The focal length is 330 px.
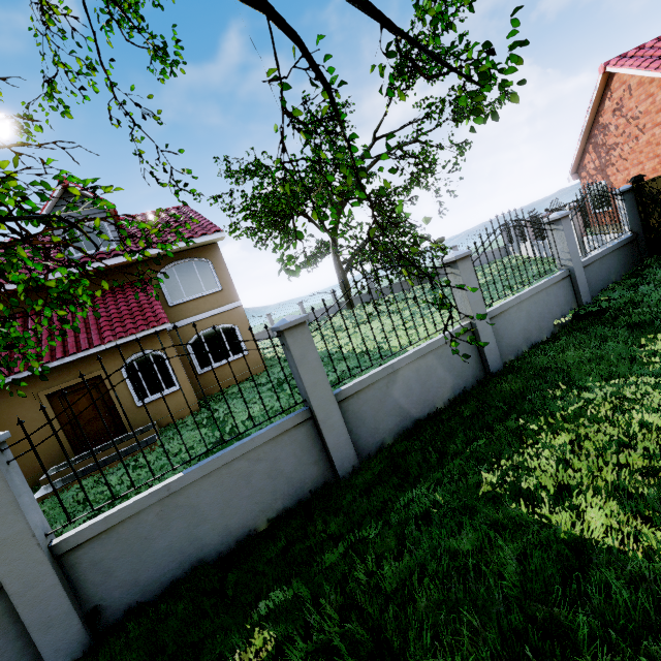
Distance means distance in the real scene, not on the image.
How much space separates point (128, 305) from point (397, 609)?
489 inches

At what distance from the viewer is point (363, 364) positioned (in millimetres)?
9852

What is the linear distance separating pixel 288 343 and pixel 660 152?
1559 cm

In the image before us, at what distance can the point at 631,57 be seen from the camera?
12055mm

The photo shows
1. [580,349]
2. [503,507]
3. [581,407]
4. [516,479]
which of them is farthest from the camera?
[580,349]

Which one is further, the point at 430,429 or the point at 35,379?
the point at 35,379

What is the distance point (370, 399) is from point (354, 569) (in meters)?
2.51

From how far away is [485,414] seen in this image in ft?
16.9

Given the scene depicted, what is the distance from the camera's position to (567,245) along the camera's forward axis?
791cm

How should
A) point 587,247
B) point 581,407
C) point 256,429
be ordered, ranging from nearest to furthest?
point 581,407 < point 256,429 < point 587,247

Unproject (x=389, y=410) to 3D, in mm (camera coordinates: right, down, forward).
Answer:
(1008, 1359, 5609)

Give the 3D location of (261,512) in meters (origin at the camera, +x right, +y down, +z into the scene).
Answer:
(-0.95, 2.53, 4.59)

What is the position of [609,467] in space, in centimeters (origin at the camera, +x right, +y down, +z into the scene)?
(287, 141, 340)

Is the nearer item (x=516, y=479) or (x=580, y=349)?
(x=516, y=479)

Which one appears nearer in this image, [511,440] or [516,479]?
[516,479]

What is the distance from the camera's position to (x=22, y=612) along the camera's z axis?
11.1 ft

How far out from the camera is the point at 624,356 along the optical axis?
5.49 meters

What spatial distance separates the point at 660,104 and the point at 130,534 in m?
18.2

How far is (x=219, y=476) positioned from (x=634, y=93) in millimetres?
18120

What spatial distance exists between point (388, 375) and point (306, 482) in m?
2.14

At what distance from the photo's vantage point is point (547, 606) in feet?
7.92

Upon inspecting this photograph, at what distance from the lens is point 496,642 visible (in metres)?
2.25

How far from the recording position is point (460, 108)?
91.6 ft
